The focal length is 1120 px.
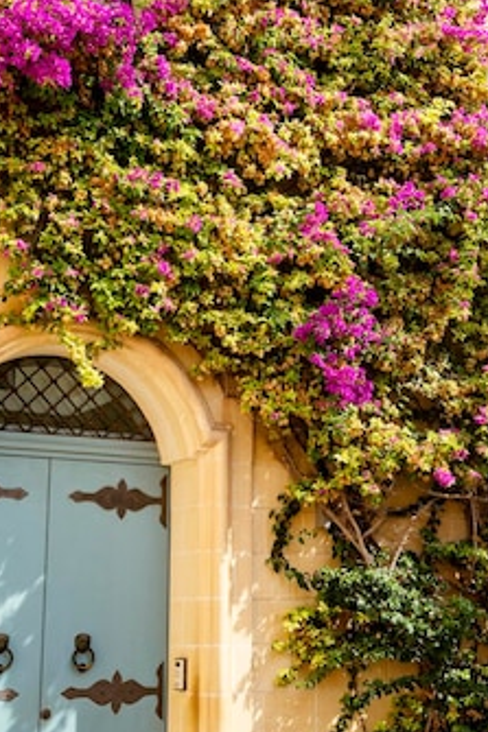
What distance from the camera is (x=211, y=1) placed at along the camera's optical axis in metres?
6.32

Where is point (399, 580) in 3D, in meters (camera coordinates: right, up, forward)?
(0.88, -1.21, 6.37)

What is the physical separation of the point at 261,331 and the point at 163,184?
0.95 metres

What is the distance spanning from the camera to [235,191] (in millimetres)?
6195

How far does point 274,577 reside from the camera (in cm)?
625

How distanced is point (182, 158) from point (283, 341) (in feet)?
3.74

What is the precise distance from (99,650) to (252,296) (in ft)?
6.88

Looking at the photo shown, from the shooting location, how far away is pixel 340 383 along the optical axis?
6199mm

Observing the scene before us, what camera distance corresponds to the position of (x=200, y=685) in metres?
5.97

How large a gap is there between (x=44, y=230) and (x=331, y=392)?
5.89ft

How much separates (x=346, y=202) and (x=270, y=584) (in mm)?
2218

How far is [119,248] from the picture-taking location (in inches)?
230

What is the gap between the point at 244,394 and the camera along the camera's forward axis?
20.2ft

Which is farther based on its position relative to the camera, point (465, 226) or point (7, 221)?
point (465, 226)

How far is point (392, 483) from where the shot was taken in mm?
6542

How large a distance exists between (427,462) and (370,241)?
1310 mm

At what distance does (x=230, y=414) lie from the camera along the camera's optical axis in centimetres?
628

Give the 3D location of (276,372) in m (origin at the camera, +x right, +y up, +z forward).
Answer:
(0.18, -0.04, 6.23)

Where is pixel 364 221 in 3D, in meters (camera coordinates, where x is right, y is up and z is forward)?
(0.70, 0.84, 6.50)
